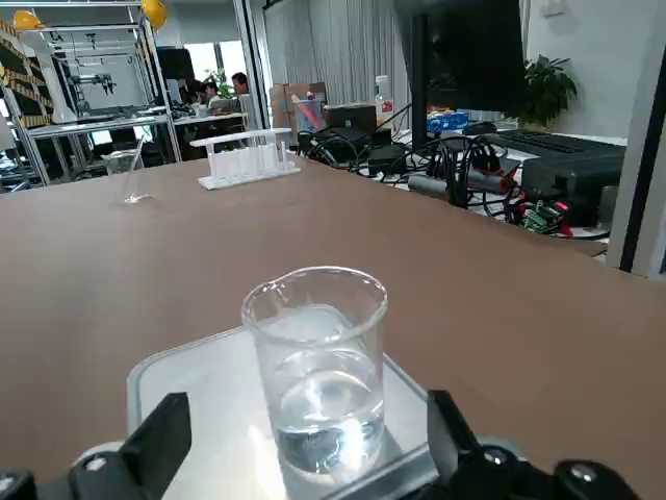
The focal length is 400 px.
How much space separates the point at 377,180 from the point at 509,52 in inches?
15.47

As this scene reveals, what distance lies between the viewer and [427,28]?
40.71 inches

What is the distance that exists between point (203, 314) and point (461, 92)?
0.916m

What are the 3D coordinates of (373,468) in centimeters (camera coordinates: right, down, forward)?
(1.8, 9.9, 18.3)

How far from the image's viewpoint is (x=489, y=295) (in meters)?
0.362

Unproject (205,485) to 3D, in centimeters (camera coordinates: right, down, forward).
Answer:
(-5.7, 10.3, 17.6)

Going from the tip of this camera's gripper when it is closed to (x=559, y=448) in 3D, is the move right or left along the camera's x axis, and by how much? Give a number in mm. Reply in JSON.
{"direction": "right", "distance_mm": 129}

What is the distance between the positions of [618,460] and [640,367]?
0.286ft

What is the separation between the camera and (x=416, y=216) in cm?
58.3

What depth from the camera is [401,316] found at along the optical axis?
346 mm

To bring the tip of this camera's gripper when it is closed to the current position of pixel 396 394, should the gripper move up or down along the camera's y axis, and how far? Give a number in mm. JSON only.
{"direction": "down", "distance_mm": 24}

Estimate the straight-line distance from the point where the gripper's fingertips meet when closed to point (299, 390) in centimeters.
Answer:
1.0

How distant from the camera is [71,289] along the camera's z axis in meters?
0.465

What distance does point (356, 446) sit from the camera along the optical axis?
0.178 m

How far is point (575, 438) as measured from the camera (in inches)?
8.61

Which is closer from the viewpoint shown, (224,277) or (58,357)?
(58,357)

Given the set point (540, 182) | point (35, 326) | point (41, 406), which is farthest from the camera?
point (540, 182)

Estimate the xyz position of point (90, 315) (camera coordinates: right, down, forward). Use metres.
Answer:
(-0.245, 0.064, 0.402)

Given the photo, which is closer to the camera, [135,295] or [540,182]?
[135,295]

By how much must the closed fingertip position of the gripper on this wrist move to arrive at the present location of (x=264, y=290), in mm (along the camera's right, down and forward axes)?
(-23, -37, 29)

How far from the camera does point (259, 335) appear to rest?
158 mm

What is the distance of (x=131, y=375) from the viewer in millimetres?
246

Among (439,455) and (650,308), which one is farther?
(650,308)

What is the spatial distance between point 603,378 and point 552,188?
1.259 ft

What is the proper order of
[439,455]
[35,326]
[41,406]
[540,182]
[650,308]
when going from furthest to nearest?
[540,182], [35,326], [650,308], [41,406], [439,455]

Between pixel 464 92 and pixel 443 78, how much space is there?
0.277ft

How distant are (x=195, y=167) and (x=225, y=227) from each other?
636 millimetres
